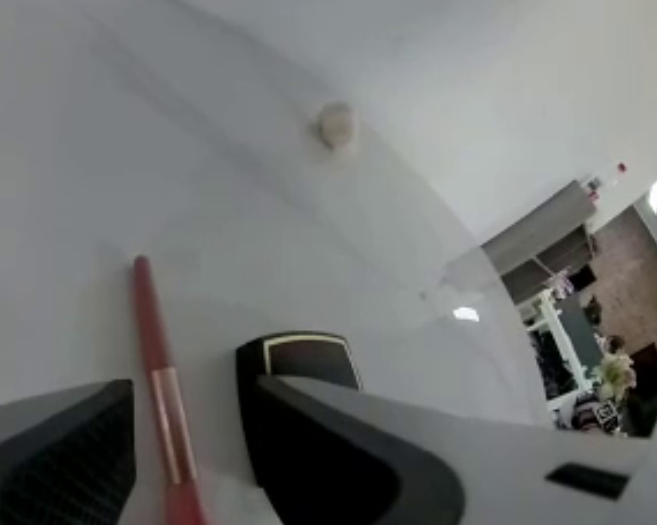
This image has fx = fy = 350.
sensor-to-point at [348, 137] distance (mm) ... 384
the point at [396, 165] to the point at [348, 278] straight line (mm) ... 356
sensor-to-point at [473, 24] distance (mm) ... 525
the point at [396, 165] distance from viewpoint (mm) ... 574
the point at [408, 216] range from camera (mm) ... 465
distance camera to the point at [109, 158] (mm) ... 158
